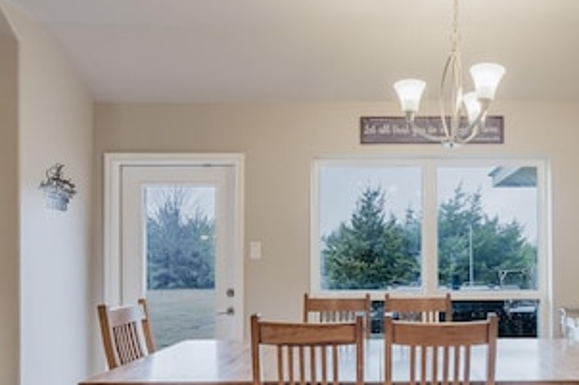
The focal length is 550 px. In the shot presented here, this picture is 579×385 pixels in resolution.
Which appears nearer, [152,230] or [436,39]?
[436,39]

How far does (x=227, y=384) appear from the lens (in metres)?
2.08

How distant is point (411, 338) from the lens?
6.04ft

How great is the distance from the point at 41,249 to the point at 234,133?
1.49 meters

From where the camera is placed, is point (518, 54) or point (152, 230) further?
point (152, 230)

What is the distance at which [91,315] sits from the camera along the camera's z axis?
4108 mm

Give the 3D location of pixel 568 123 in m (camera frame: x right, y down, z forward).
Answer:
(2.04, -0.51, 3.80)

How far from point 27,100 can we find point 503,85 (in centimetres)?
300

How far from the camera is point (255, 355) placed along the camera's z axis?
1.96 meters

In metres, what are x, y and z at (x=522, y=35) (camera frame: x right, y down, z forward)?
(1.49, -0.99, 3.40)

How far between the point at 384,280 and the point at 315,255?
0.55 metres

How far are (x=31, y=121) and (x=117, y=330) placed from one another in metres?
1.50

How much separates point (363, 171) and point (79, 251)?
207cm

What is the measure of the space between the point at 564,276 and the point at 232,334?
2.45 meters

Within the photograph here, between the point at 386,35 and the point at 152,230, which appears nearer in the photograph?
the point at 386,35

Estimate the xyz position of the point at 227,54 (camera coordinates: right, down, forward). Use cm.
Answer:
(-37, -88, 386)

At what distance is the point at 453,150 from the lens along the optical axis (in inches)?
155

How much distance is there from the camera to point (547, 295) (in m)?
3.71

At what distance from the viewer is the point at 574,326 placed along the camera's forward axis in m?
3.38

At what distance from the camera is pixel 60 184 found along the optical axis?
3.74 metres

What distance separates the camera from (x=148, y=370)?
7.75 feet
